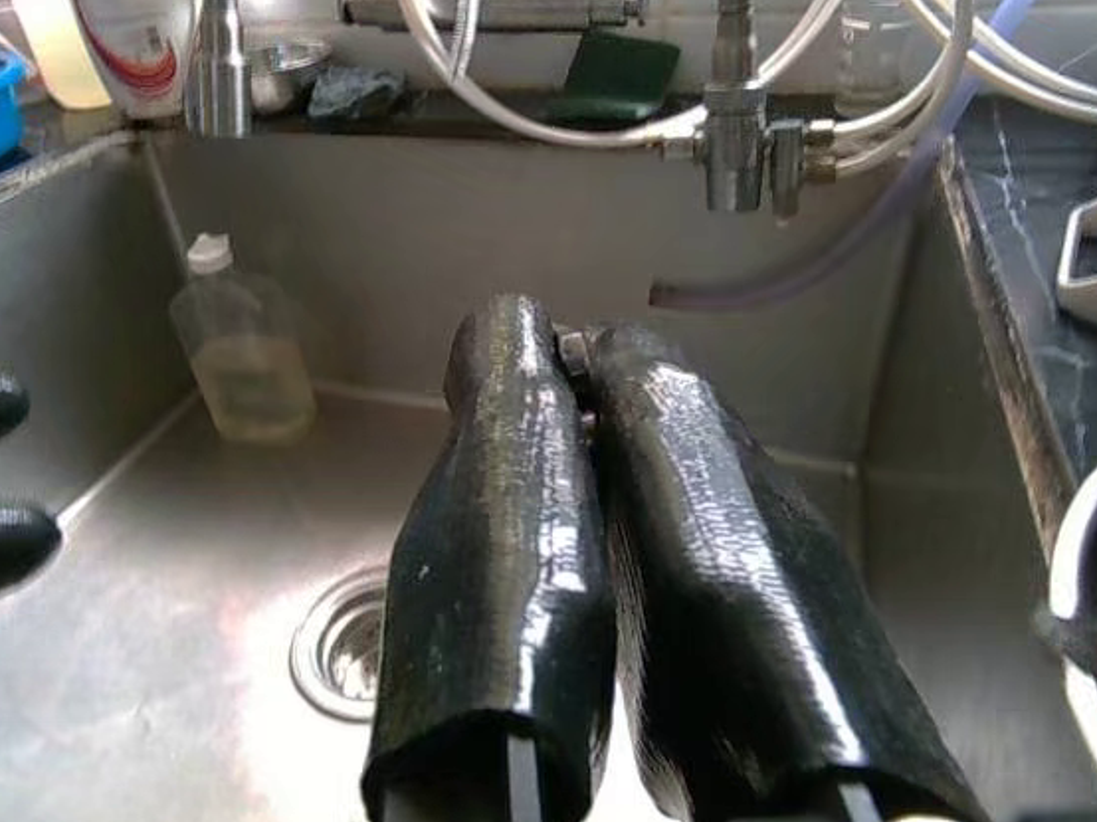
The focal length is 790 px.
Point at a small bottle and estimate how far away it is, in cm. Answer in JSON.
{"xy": [232, 315], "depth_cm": 56.5}
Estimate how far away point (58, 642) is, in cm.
49.0
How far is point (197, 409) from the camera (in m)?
0.66
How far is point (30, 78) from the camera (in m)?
0.64
